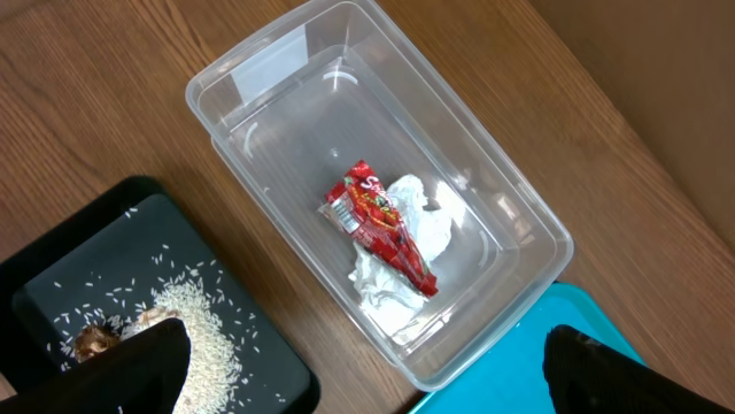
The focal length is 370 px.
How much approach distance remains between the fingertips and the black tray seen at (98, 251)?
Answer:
Approx. 0.231 m
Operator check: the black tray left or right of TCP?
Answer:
Left
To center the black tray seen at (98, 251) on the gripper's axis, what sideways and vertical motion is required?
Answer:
0.262 m left, 0.122 m down
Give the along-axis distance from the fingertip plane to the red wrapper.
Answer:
Approx. 0.231 m
